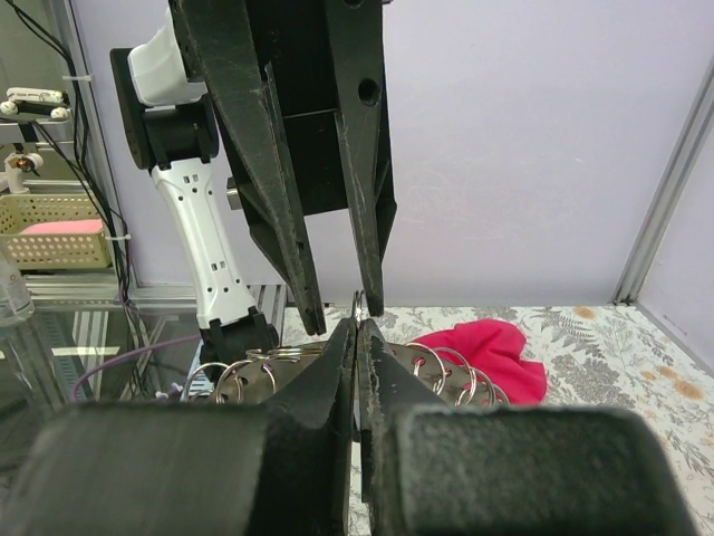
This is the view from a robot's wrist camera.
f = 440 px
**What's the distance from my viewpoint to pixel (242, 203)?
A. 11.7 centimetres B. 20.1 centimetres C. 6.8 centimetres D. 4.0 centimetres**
B

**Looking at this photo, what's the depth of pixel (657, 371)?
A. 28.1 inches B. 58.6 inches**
A

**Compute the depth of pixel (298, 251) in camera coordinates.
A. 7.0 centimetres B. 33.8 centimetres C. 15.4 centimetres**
C

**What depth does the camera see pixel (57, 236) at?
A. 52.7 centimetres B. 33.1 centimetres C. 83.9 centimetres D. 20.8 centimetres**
C

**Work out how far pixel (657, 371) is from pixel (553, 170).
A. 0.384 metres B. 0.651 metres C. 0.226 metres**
A

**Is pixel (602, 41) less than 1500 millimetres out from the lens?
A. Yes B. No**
A

